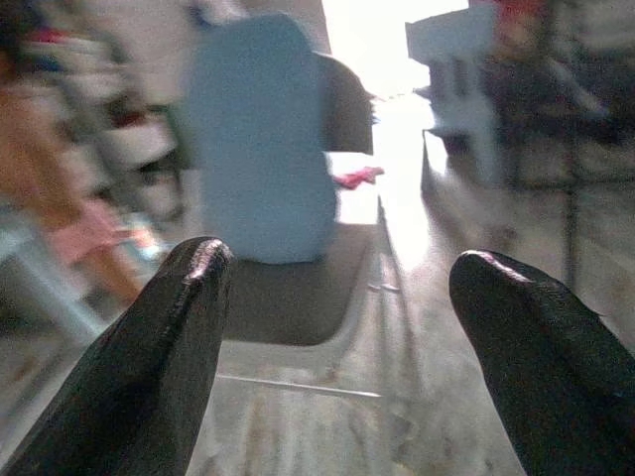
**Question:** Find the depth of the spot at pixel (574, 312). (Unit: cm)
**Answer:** Maybe 6.8cm.

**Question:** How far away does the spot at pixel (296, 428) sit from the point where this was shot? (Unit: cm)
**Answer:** 87.2cm.

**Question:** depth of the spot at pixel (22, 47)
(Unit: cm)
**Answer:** It's roughly 86.9cm from the lens.

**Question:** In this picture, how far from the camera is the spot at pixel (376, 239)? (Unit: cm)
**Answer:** Its depth is about 69.3cm.

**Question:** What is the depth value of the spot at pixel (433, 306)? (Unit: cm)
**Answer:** Somewhere near 106.3cm.

